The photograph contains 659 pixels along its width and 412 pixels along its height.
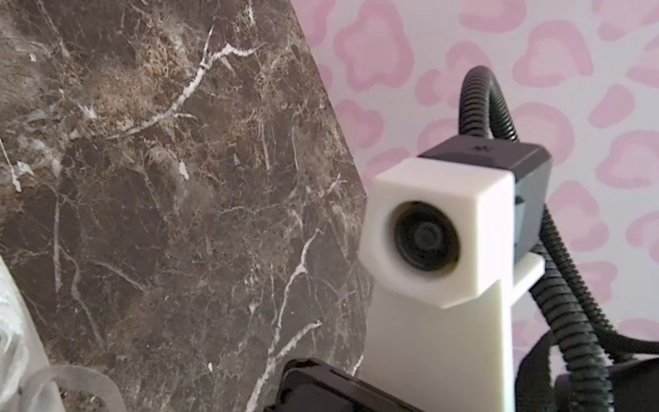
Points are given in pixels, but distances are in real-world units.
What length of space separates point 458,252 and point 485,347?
3.1 cm

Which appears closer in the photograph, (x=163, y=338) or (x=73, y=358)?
(x=73, y=358)

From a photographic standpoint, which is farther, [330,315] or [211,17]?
[330,315]

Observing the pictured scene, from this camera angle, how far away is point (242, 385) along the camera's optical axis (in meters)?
0.338

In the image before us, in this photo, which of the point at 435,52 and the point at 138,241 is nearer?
the point at 138,241

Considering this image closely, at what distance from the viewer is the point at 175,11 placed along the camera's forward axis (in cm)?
38.9

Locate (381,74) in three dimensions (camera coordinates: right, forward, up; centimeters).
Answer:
(4.7, 66.4, 13.1)

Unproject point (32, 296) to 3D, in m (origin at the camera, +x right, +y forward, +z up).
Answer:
(-0.132, 0.217, -0.037)

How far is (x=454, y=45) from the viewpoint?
0.639 metres

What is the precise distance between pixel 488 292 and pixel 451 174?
0.032 m

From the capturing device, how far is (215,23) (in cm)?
43.8

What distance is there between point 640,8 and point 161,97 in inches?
18.03

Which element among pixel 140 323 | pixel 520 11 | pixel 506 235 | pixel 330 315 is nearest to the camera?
pixel 506 235

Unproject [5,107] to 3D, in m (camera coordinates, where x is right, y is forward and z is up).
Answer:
(-0.151, 0.234, 0.044)

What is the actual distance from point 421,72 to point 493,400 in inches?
20.59

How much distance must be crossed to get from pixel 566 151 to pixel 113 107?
0.499 meters

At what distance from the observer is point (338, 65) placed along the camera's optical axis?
669 mm

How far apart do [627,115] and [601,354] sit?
513 mm

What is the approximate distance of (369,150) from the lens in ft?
2.287

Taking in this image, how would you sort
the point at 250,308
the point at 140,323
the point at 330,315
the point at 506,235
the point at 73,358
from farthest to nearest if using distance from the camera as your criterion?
the point at 330,315, the point at 250,308, the point at 140,323, the point at 73,358, the point at 506,235

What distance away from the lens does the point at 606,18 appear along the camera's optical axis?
23.90 inches

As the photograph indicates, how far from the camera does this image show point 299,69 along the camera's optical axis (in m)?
0.563

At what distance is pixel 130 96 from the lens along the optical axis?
0.319 meters
